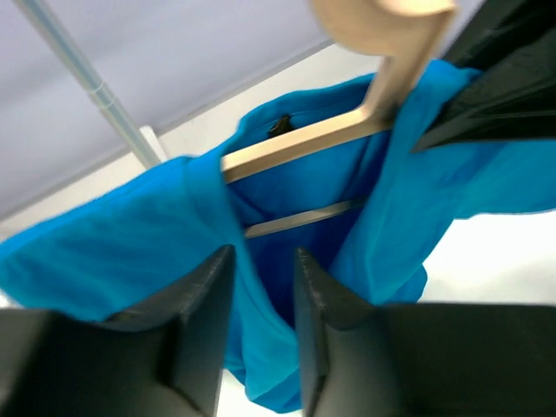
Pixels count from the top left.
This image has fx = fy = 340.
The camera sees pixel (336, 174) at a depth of 18 centimetres.
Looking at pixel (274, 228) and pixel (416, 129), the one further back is pixel (274, 228).
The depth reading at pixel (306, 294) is 9 centimetres.
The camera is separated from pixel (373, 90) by 14 centimetres.
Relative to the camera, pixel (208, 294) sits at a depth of 10 centimetres.
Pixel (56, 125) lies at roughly 58 centimetres from the camera.
